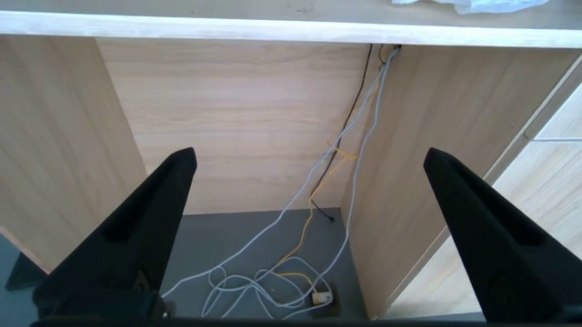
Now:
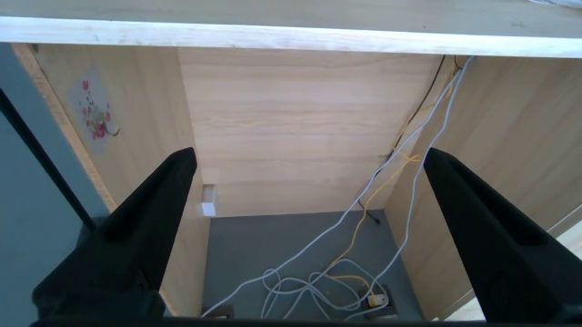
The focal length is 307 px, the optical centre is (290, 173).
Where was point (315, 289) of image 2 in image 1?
[259, 286]
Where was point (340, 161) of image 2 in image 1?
[285, 158]
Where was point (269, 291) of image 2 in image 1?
[213, 288]
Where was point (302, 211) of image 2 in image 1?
[256, 208]
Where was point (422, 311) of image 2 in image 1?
[366, 308]
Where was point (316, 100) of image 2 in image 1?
[247, 96]
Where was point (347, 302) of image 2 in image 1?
[290, 300]
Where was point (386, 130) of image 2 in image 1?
[326, 127]
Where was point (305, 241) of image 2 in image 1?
[255, 238]
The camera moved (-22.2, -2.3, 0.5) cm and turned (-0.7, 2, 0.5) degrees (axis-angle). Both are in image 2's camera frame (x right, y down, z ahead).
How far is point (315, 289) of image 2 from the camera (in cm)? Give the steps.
Same point in image 1: (259, 286)
Lens distortion: small
With the camera's turn undone = (259, 286) rotated by (0.7, -2, -0.5) degrees = (249, 283)
Shift in x = 249 - 315 = -66 px
Pixels from centre = 249 - 290 = -41 px
Depth = (focal length · move right - pixels from centre · move ahead) / shift = (307 · (-22.2) - (-41) · 0.5) / (-66) = (-6815.4 - (-20.5)) / (-66) = -6794.9 / (-66) = 103.0 cm
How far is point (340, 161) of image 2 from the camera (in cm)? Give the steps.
Same point in image 1: (285, 158)
Lens distortion: small
With the camera's turn undone = (285, 158) rotated by (0.7, -2, -0.5) degrees = (274, 154)
Shift in x = 274 - 340 = -66 px
Pixels from centre = 274 - 290 = -16 px
Depth = (focal length · move right - pixels from centre · move ahead) / shift = (307 · (-22.2) - (-16) · 0.5) / (-66) = (-6815.4 - (-8)) / (-66) = -6807.4 / (-66) = 103.1 cm
